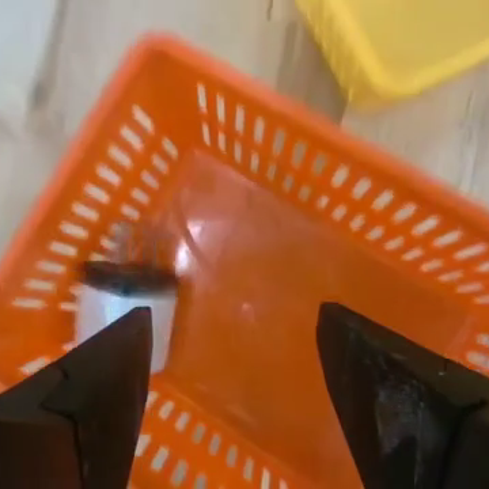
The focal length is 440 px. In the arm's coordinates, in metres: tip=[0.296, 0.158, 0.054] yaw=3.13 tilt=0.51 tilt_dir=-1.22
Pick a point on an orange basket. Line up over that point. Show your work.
Orange basket: at (300, 219)
Where the gripper would land: (258, 318)
Offset right in the image: about 0.018 m
Offset up in the image: about 0.038 m
Image right, in the arm's axes = (cos(yaw), sin(yaw)) = (cos(3.13), sin(3.13)) = (-1.000, 0.012)
Image up, in the arm's axes = (-sin(yaw), cos(yaw)) = (-0.012, -1.000)
Move = offset right * image right + offset up * image up = 0.018 * (-1.000, 0.012) + 0.038 * (-0.012, -1.000) = (-0.018, -0.038) m
New position = tip + move = (0.296, 0.158) + (-0.018, -0.038) = (0.278, 0.120) m
Distance to move = sqrt((-0.018)^2 + (-0.038)^2) = 0.042 m
Lined up before the move (within 0.02 m)? 0.042 >= 0.02, so no
